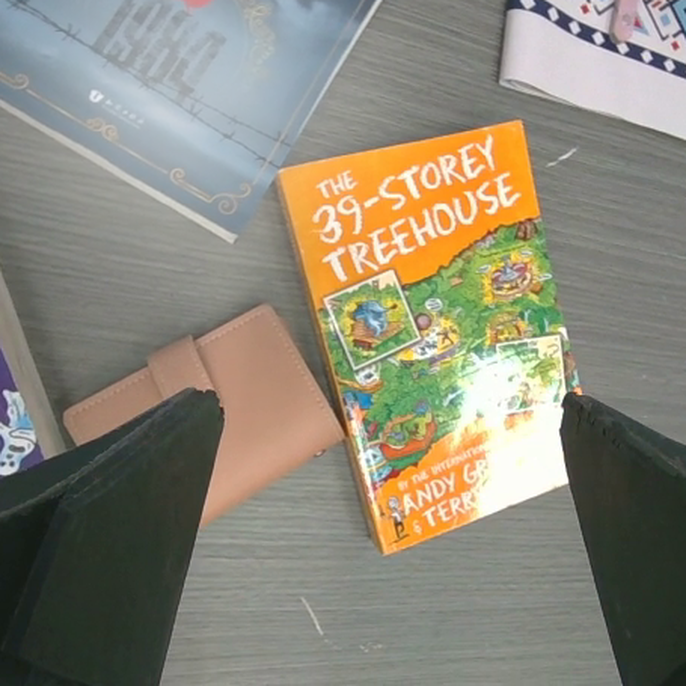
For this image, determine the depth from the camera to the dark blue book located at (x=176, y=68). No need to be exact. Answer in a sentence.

The photo places the dark blue book located at (x=176, y=68) at a depth of 10 inches.

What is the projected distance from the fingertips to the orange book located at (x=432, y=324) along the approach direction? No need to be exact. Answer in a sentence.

The along-axis distance from the fingertips to the orange book located at (x=432, y=324) works out to 4 inches.

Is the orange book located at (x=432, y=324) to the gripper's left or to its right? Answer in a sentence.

The lateral correction needed for the orange book located at (x=432, y=324) is to the right.

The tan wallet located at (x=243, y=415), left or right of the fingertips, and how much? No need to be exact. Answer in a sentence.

To be in line with the tan wallet located at (x=243, y=415), the fingertips should slide 3 inches left.

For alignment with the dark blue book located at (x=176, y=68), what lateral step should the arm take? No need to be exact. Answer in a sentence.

To line the gripper up with the dark blue book located at (x=176, y=68), it needs to move 4 inches left.

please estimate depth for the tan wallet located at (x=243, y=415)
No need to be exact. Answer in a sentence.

The tan wallet located at (x=243, y=415) lies at roughly 11 inches from the camera.

